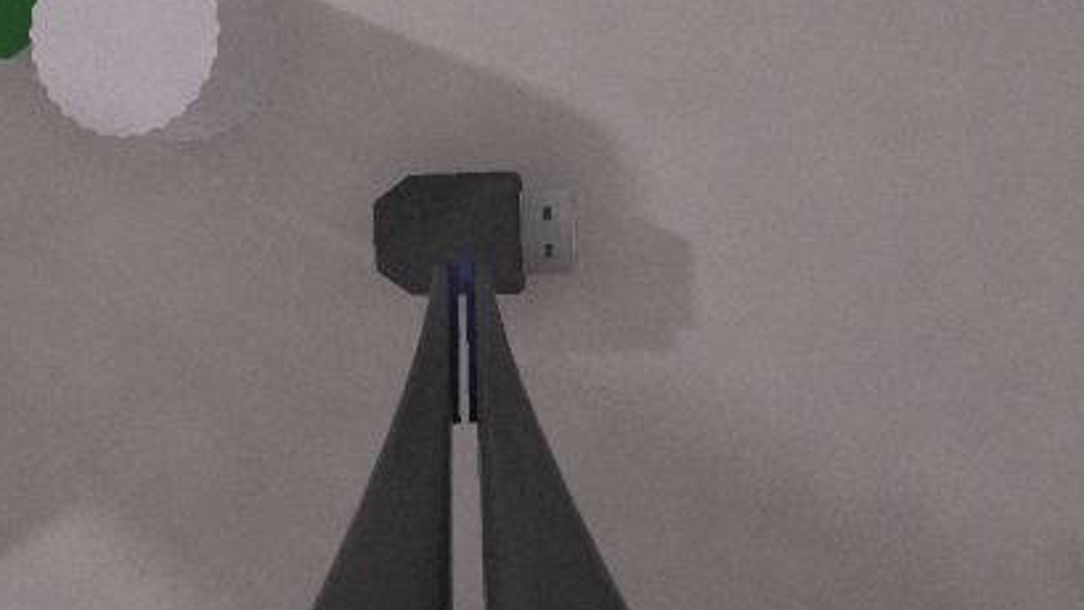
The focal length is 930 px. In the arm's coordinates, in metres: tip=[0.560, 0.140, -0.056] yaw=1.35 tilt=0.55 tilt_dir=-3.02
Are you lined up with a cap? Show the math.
Cap: at (152, 38)
Where the gripper would land: (486, 259)
Gap right in the image ≈ -0.052 m
Gap up in the image ≈ 0.037 m
Image right, in the arm's axes = (cos(yaw), sin(yaw)) = (cos(1.35), sin(1.35)) = (0.219, 0.976)
Image up, in the arm's axes = (-sin(yaw), cos(yaw)) = (-0.976, 0.219)
Move = gap right × image right + gap up × image up = -0.052 × (0.219, 0.976) + 0.037 × (-0.976, 0.219) = (-0.048, -0.043) m
Goal = tip + move = (0.560, 0.140) + (-0.048, -0.043) = (0.512, 0.097) m
Length of the move = √((-0.048)² + (-0.043)²) = 0.064 m
Lined up (within 0.02 m)? 0.064 ≥ 0.02, so no
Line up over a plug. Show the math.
Plug: at (473, 229)
Where the gripper would land: (486, 259)
Gap right in the image ≈ -0.002 m
Gap up in the image ≈ 0.005 m
Image right, in the arm's axes = (cos(yaw), sin(yaw)) = (cos(1.35), sin(1.35)) = (0.219, 0.976)
Image up, in the arm's axes = (-sin(yaw), cos(yaw)) = (-0.976, 0.219)
Move = gap right × image right + gap up × image up = -0.002 × (0.219, 0.976) + 0.005 × (-0.976, 0.219) = (-0.005, -0.001) m
Goal = tip + move = (0.560, 0.140) + (-0.005, -0.001) = (0.555, 0.139) m
Length of the move = √((-0.005)² + (-0.001)²) = 0.005 m
Lined up already (within 0.02 m)? 0.005 < 0.02, so yes
